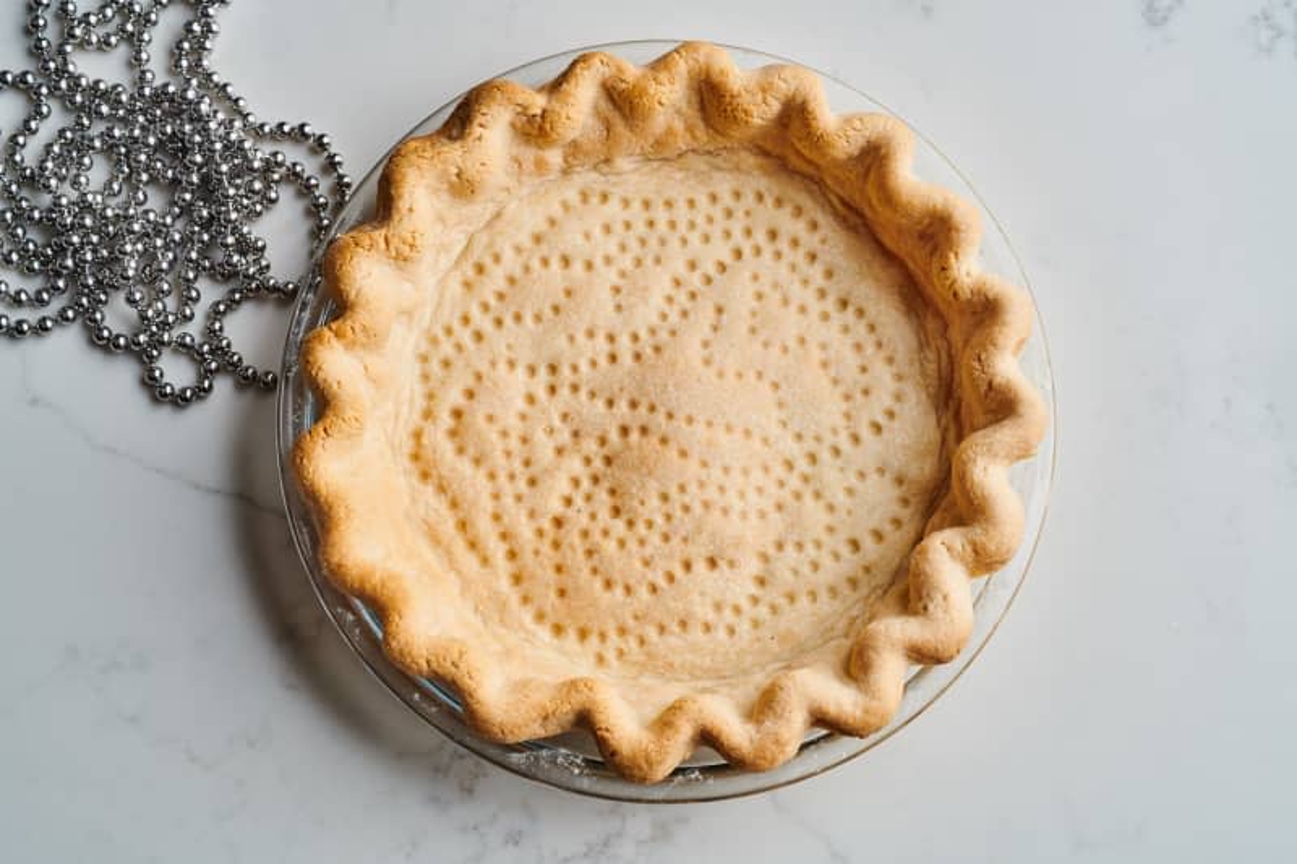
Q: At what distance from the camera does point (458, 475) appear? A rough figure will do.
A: 60 cm
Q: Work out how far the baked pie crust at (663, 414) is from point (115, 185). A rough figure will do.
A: 21 cm
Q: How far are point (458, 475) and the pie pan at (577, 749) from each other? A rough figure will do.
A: 9 cm
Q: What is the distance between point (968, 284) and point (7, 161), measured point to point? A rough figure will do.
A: 33 cm
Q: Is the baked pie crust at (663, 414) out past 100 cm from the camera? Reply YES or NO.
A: NO
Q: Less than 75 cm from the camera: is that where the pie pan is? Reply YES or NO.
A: YES
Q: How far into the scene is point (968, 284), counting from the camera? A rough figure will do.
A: 59 cm
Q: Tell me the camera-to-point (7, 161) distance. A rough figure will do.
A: 64 cm
